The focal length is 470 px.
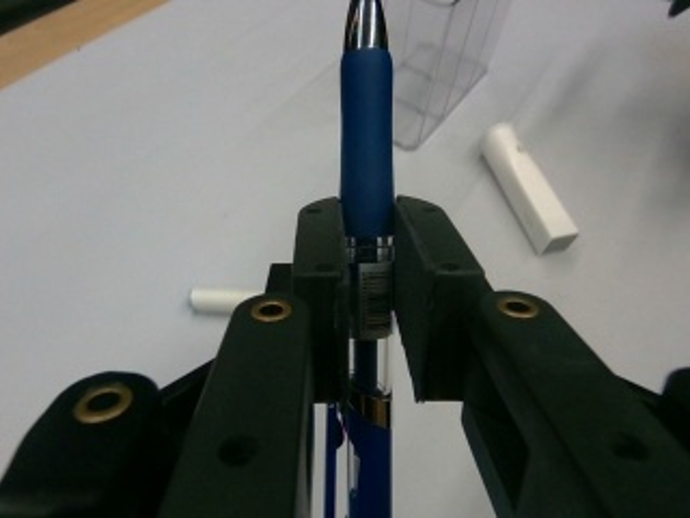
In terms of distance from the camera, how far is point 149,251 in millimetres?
269

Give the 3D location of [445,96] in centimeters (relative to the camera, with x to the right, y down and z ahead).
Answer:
(6.8, -11.1, 31.9)

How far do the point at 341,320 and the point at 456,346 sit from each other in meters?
0.020

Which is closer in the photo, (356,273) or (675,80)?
(356,273)

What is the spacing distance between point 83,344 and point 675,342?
314 millimetres

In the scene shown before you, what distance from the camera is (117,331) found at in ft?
0.791

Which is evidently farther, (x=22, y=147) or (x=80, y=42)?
(x=80, y=42)

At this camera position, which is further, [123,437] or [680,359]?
[680,359]

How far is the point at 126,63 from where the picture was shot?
1.203 ft

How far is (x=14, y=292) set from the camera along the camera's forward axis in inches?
9.81

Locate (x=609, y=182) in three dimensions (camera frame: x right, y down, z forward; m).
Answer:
(0.180, -0.052, 0.320)

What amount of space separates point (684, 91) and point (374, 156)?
0.412 metres

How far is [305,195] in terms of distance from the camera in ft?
0.982

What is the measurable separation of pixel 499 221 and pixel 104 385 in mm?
271

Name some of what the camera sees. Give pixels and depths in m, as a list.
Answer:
- pen (367,141): 0.093 m

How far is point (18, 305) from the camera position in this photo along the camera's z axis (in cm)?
24.5

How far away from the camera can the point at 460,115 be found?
35.1cm

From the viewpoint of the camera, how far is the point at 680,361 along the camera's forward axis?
249 millimetres
